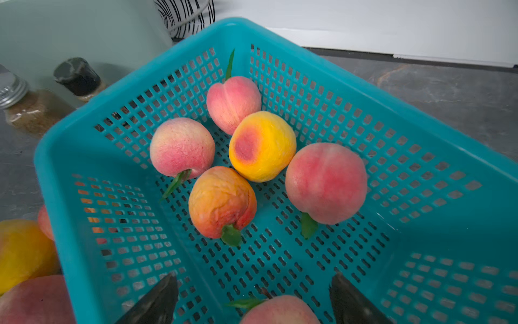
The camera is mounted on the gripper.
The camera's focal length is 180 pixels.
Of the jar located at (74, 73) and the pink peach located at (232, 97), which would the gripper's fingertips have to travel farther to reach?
jar
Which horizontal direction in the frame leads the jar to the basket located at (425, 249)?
right
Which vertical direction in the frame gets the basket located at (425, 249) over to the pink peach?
up
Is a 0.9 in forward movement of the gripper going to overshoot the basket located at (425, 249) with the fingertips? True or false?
false
